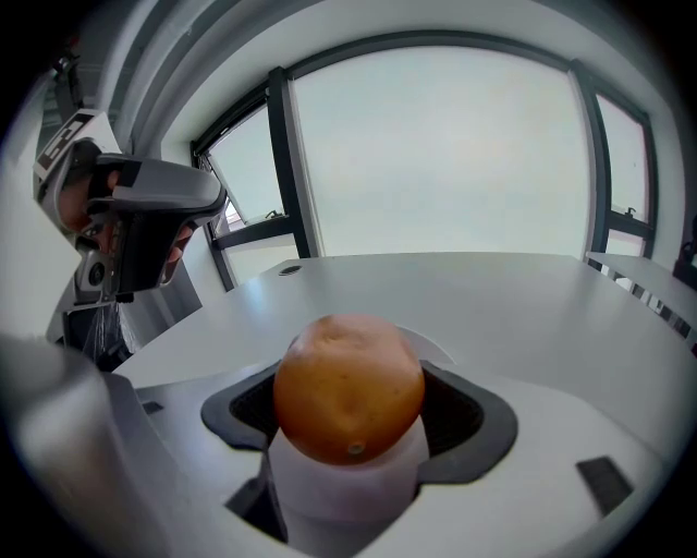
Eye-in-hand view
Judge whether point (x=276, y=182) lies more than 2000 millimetres away from the camera.

No.

Which of point (x=423, y=220) or point (x=355, y=276) is the shorter distance from the camera?

Point (x=355, y=276).

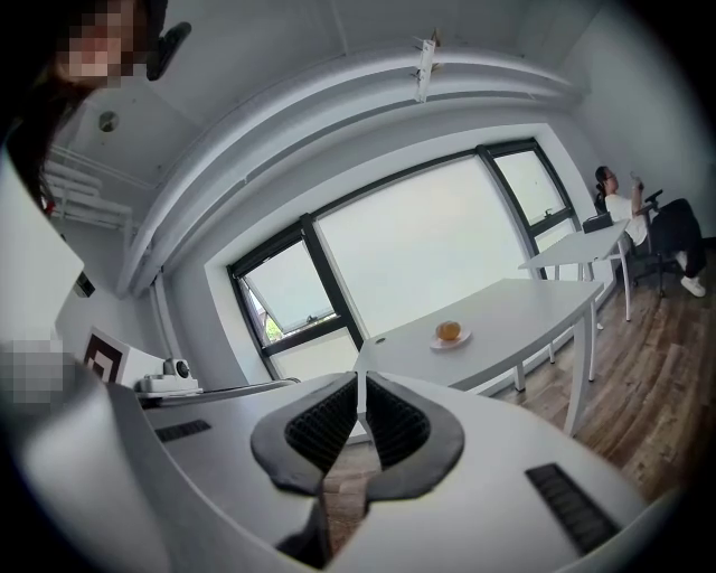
Judge whether point (x=269, y=343) lies more than 3300 millimetres away from the camera.

No.

Which of point (x=338, y=341) or point (x=388, y=149) is the shorter distance from the camera?

Point (x=388, y=149).

